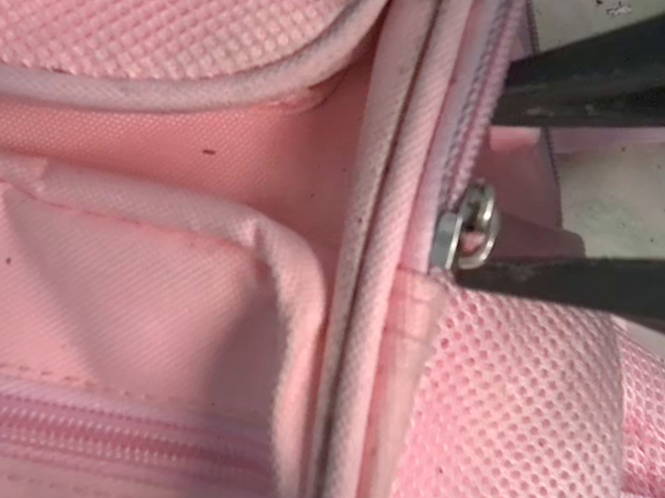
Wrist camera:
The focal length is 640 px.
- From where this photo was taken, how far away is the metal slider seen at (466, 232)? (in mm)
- The depth is 90 mm.
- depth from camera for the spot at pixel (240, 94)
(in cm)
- 9.4 cm.
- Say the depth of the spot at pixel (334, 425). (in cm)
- Around 8.5 cm.
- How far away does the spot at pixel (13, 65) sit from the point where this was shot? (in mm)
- About 93 mm from the camera.
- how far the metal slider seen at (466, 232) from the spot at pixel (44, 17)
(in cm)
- It comes to 6.9 cm.
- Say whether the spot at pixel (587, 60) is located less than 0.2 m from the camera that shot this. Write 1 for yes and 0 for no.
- 1
